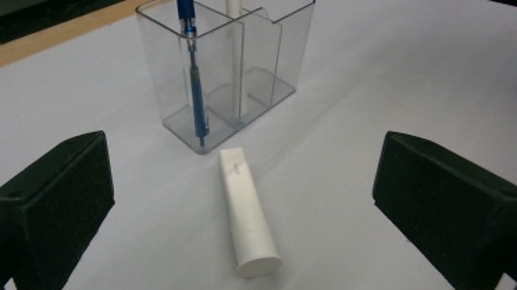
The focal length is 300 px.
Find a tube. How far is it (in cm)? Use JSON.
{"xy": [248, 212], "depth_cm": 18.6}
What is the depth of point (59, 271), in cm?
6.8
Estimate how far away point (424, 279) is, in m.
0.179
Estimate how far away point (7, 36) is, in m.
1.718
